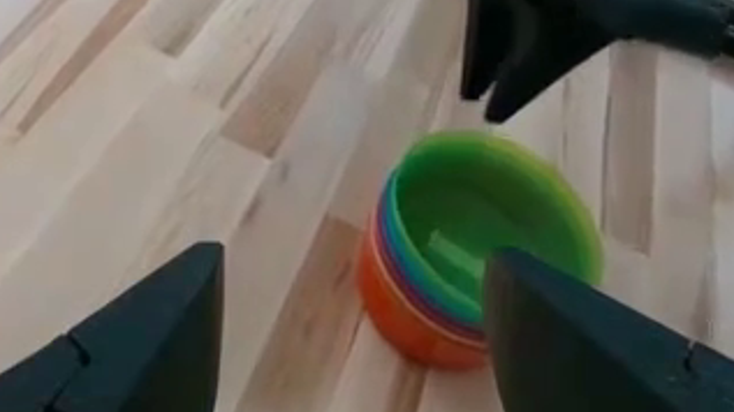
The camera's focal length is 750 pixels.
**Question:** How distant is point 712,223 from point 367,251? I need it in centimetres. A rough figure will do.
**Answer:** 31 cm.

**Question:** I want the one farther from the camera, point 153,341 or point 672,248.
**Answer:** Point 672,248.

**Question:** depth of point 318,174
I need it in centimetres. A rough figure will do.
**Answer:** 48 cm.

